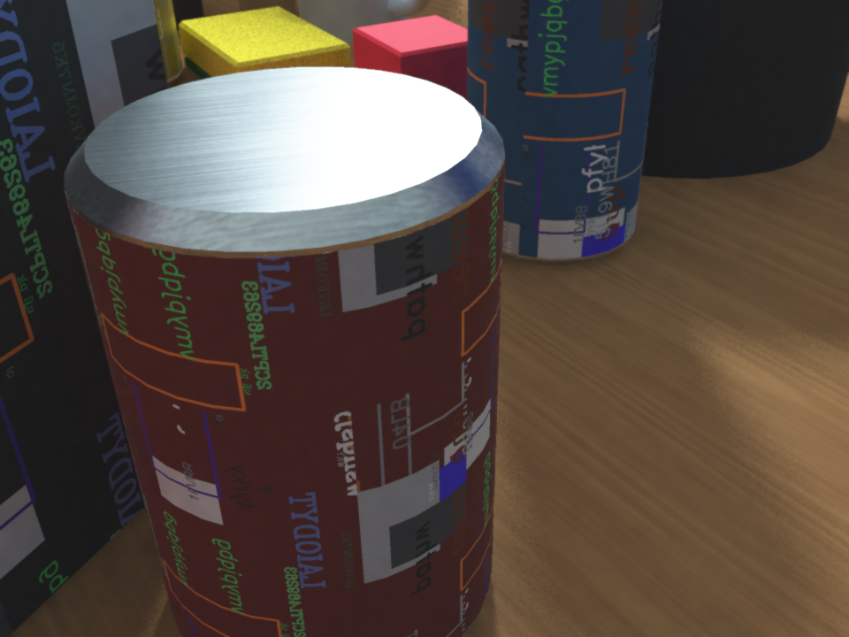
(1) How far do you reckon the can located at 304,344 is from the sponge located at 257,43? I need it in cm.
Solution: 39.6
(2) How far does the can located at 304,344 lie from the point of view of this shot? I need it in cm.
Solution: 13.3
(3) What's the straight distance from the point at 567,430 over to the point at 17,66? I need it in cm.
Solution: 16.5
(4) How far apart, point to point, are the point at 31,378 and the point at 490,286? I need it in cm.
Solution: 10.0
